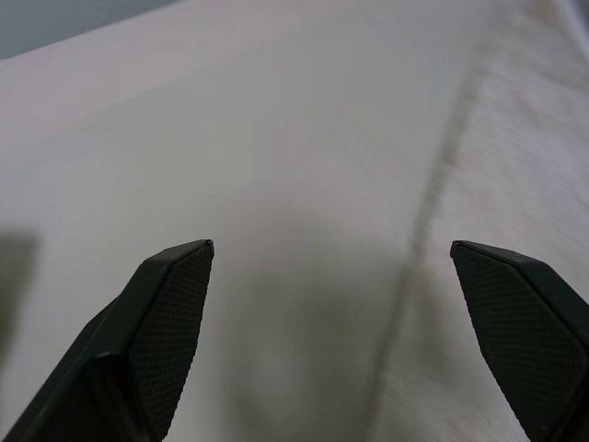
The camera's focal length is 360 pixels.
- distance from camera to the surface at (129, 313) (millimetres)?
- 63 millimetres
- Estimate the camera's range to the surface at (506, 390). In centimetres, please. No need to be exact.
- 8 centimetres
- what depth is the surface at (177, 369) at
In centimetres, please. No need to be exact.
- 7 centimetres
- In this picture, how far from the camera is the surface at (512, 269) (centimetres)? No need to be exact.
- 7 centimetres
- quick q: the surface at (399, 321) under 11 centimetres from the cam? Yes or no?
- no
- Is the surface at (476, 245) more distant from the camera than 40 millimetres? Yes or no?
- yes
